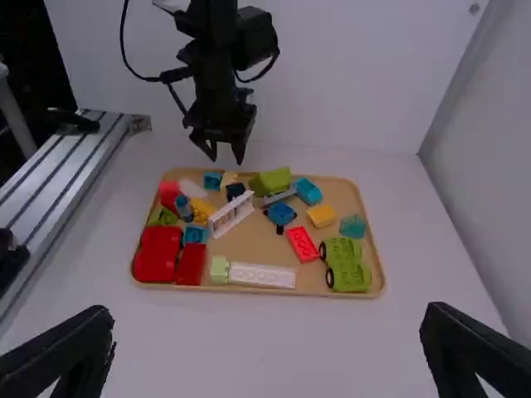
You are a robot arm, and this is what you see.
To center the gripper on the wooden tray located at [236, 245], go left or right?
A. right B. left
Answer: B
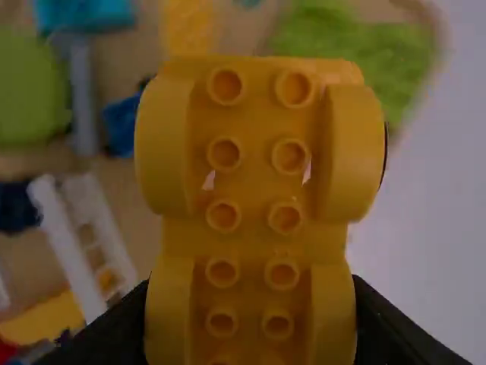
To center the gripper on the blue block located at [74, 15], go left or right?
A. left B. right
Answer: A
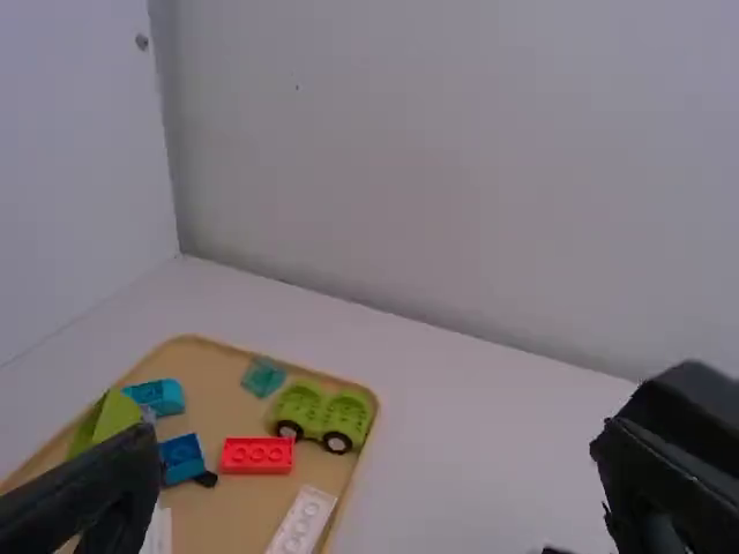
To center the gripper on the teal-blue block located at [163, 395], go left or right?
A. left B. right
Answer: A
